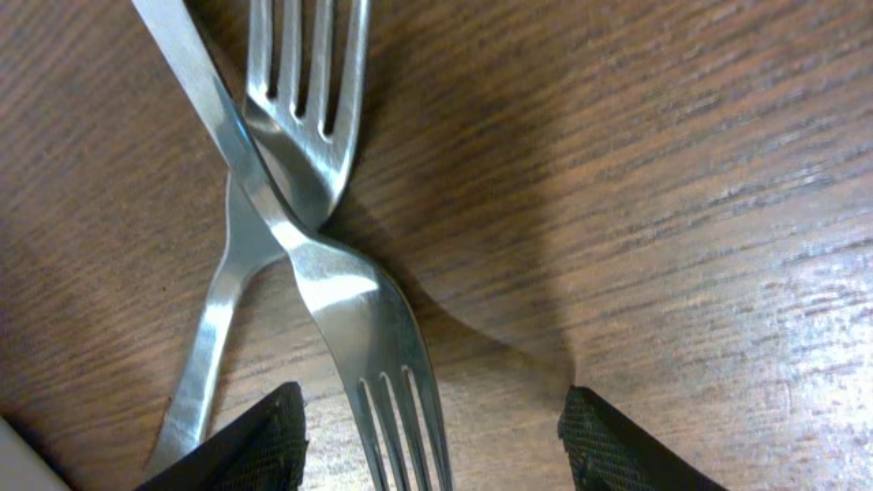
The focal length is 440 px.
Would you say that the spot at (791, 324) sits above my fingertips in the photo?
yes

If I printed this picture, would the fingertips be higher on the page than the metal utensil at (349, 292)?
no

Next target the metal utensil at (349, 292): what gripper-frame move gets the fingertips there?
left by 0.7 inches, up by 0.8 inches, forward by 0.6 inches

